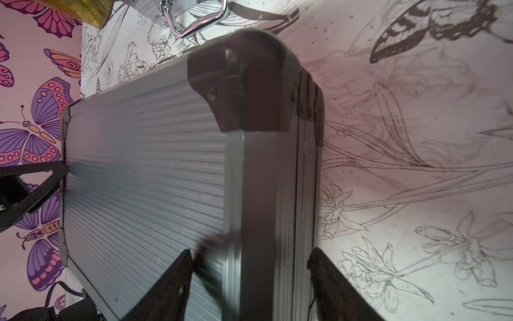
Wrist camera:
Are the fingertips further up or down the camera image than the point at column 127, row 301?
The fingertips are further up in the camera image.
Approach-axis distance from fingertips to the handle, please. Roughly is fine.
Estimated 20cm.
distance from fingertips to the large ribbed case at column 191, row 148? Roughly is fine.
6cm, roughly.
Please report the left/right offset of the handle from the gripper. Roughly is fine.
Something like 5cm to the left.
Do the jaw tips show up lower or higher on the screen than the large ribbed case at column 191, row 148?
In the camera image, the jaw tips appear lower than the large ribbed case at column 191, row 148.
